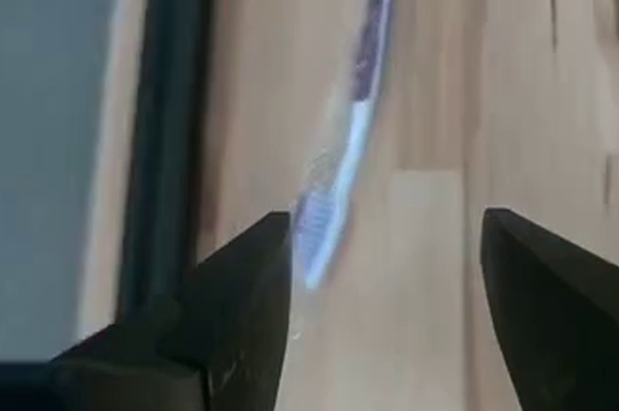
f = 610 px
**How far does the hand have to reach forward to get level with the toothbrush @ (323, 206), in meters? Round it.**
About 0.09 meters, forward only.

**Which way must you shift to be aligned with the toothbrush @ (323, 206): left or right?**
I'm going with left.

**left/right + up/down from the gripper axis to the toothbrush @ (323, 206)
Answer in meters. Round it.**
It's 0.02 meters left and 0.04 meters down in the gripper's frame.

